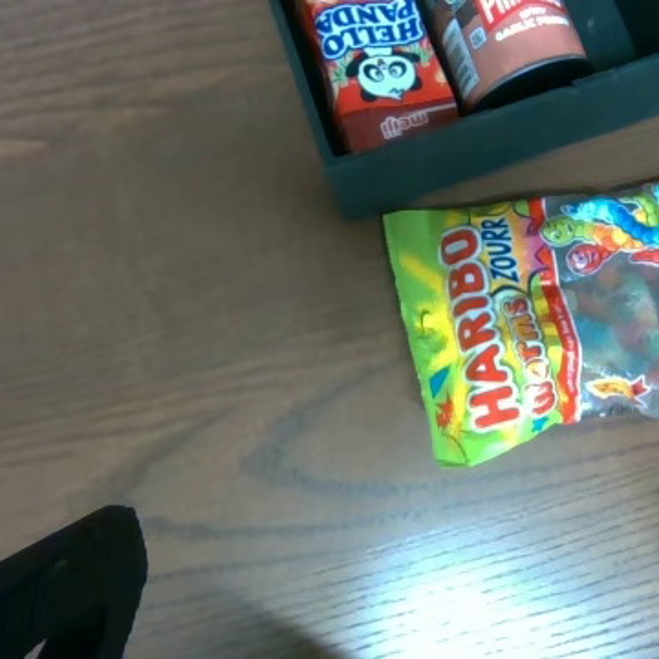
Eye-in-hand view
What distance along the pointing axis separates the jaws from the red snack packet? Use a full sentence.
The fingertips would draw level with the red snack packet after a forward move of 249 millimetres.
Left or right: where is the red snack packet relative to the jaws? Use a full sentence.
For alignment with the red snack packet, the direction of travel is left.
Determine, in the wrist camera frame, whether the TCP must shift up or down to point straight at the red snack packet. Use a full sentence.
In the camera picture, the vertical way to aim at the red snack packet is up.
